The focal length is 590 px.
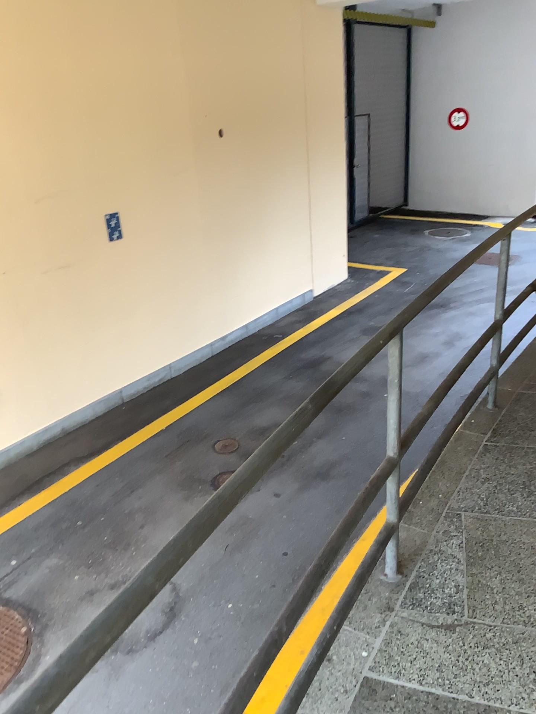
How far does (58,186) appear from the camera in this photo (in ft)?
14.9

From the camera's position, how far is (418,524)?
7.50 feet

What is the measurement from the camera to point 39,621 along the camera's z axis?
10.3ft

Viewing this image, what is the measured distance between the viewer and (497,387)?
3252mm

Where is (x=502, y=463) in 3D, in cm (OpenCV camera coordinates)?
(103, 50, 259)

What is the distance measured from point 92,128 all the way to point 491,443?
12.4 ft

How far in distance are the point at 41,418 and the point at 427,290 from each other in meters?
3.80

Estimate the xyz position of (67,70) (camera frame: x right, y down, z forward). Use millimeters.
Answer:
(-1483, -2076, 4410)

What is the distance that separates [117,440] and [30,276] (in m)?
1.46

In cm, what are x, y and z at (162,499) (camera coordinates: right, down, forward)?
(-72, 104, 409)

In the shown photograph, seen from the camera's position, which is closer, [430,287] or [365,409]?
[430,287]

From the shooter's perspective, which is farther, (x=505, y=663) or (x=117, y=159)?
(x=117, y=159)

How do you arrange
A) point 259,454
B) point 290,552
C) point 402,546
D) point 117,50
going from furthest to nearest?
point 117,50
point 290,552
point 402,546
point 259,454

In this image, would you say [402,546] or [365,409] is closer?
[402,546]

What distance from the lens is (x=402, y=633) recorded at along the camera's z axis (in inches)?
72.0

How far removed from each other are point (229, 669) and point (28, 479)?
2319mm

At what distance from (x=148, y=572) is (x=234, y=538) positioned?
2953 millimetres

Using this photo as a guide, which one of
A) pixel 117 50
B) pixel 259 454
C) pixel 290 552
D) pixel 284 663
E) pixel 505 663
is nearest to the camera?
pixel 259 454

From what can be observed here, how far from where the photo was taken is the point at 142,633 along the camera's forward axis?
2.98 metres

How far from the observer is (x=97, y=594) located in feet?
10.9

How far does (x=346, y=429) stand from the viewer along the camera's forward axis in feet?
15.2

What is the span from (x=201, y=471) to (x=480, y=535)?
8.28ft

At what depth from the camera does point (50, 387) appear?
4.83 meters
